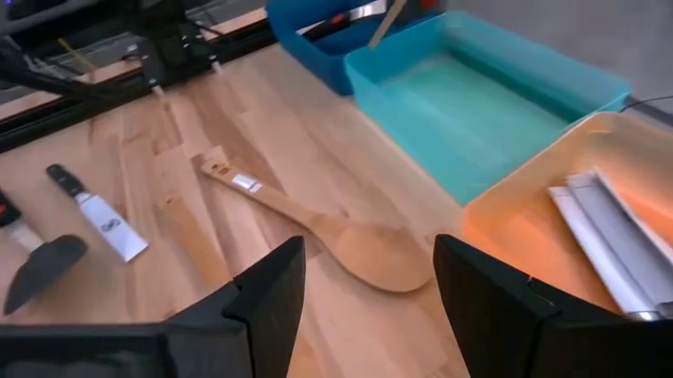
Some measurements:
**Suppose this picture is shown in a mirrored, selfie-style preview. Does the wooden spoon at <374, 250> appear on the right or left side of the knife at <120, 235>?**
Left

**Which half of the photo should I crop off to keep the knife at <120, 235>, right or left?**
Right

